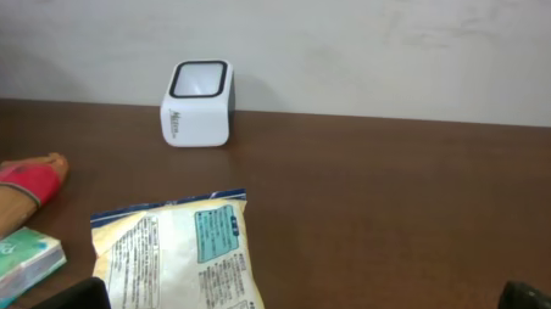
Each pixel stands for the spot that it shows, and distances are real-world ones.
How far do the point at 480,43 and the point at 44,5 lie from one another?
0.675 metres

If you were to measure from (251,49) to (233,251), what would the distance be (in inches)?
15.18

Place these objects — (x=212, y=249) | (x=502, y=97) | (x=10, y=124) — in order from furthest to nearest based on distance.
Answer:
(x=10, y=124)
(x=502, y=97)
(x=212, y=249)

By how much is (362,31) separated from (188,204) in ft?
1.184

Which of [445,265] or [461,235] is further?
[461,235]

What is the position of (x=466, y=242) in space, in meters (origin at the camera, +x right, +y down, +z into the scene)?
(0.177, 0.082, 0.354)

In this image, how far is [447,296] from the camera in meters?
0.302

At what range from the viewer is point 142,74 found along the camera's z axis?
678 millimetres

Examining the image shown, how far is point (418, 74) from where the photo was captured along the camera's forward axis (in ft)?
1.860

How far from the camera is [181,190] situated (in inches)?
18.14

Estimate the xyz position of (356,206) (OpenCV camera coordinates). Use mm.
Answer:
(86, 55, 415)

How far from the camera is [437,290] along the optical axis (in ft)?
1.014

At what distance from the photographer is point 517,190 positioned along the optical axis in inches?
16.66

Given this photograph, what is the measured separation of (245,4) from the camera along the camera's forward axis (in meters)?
0.580

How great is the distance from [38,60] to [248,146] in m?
0.438

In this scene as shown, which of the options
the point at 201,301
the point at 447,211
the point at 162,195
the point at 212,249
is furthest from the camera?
the point at 162,195

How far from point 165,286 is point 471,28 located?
0.494 meters

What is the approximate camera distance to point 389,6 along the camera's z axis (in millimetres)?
534

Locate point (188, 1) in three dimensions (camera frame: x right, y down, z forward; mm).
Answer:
(-129, -229, 599)

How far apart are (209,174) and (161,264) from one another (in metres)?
0.189

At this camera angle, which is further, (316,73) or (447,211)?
(316,73)

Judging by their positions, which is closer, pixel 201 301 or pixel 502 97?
pixel 201 301

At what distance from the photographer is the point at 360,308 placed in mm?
299
